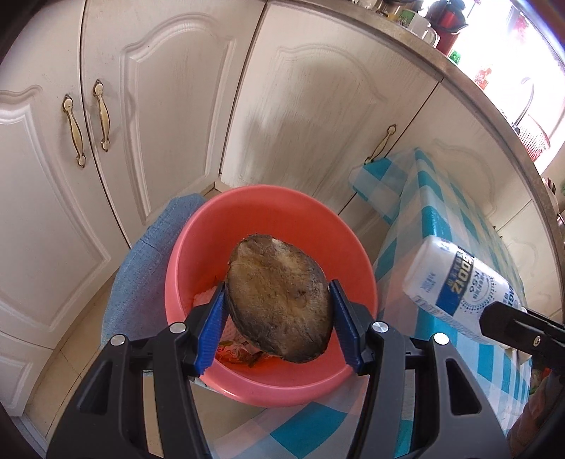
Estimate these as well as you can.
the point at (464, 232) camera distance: 0.227 metres
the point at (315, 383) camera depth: 0.138 metres
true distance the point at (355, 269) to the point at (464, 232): 0.181 metres
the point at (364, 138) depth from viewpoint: 0.442 metres
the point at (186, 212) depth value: 0.223 metres
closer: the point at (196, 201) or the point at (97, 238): The point at (196, 201)
